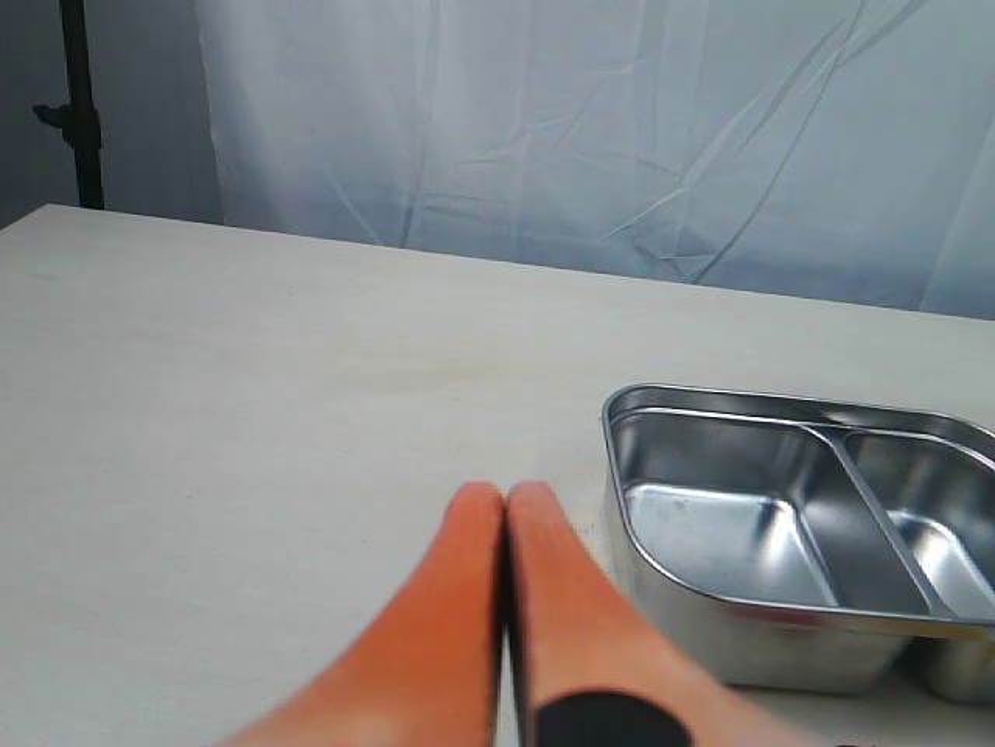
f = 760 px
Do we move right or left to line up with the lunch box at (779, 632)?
right
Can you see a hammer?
no
